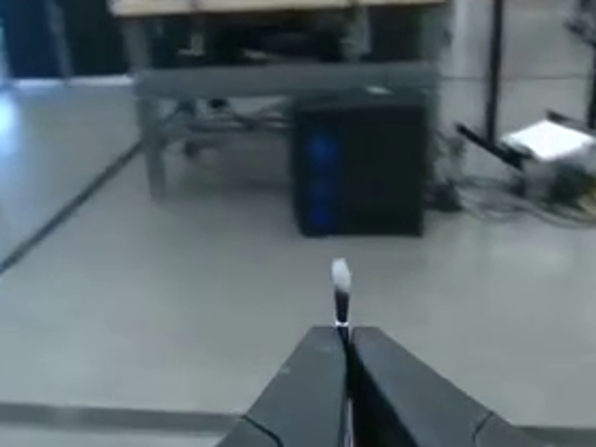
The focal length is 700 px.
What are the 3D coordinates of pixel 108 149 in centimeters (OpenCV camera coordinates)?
(-97.3, -38.1, 360.6)

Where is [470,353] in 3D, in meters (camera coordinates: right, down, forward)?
(0.462, 0.350, 1.879)

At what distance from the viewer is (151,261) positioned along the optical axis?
244.6cm

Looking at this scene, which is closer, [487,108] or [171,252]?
[171,252]

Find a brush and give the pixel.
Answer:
(338, 293)

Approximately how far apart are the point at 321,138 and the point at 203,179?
0.898 meters

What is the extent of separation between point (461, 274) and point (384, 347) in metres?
2.249

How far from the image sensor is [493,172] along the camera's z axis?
9.959 feet

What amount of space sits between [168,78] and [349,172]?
828mm

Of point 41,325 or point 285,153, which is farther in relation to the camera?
point 285,153

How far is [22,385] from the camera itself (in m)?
1.828

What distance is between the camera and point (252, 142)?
11.631 feet

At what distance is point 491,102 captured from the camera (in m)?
3.093

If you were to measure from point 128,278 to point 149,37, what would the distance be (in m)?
1.004

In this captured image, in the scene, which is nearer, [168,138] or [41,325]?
[41,325]

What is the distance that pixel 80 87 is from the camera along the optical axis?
4.828 m

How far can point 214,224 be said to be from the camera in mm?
2708

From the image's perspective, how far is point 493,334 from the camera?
1961 mm
